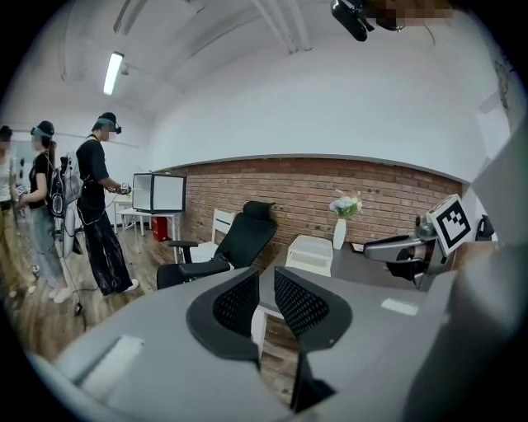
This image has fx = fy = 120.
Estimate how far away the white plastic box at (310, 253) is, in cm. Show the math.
Actual span: about 19.1 cm
Edge pixels: (289, 249), (332, 259)
Span in pixels = sqrt((332 - 289)^2 + (259 - 249)^2) = 44 px
Depth = focal length * actual span / span in pixels = 120 * 19.1 / 44 = 52.1 cm
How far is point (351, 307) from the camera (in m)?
0.04
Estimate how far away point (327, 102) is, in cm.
75.9
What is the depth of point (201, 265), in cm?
49.1
